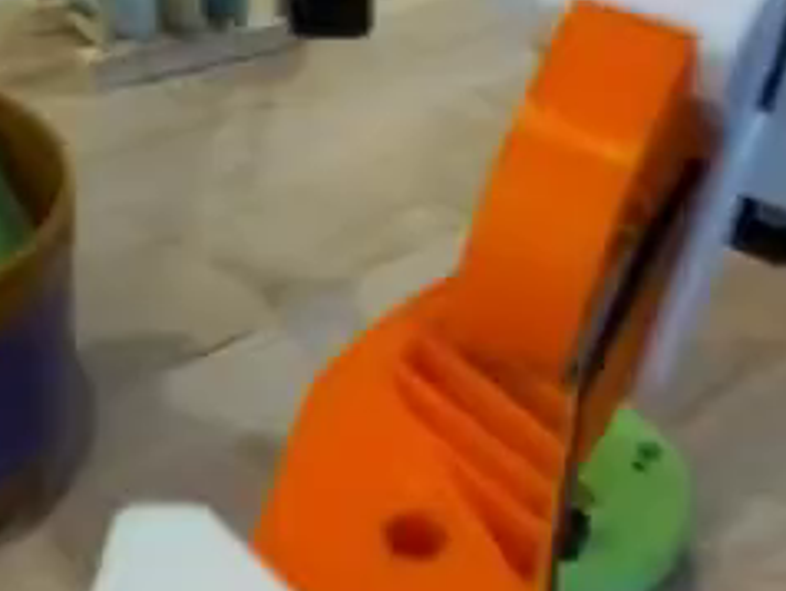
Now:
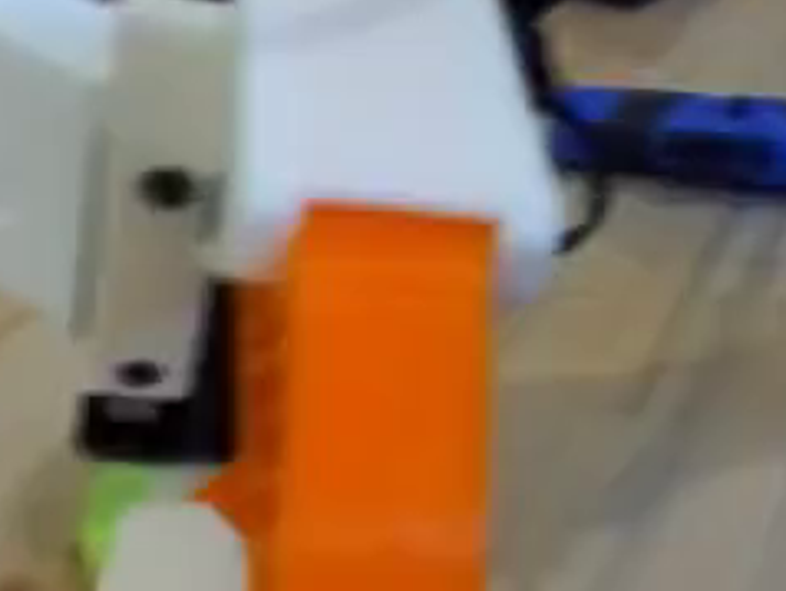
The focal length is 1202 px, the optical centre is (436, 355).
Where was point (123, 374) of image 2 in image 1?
hidden
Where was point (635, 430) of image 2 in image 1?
out of view
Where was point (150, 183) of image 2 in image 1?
hidden
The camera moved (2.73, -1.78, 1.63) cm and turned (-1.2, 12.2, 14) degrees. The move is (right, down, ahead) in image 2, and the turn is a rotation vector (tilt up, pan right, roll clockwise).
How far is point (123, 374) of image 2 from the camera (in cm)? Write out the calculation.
Match in image 1: hidden, so can't triangulate
Depth ~ 22.5 cm
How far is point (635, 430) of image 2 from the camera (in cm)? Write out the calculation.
Match in image 1: out of view, so can't triangulate
Depth ~ 43.7 cm
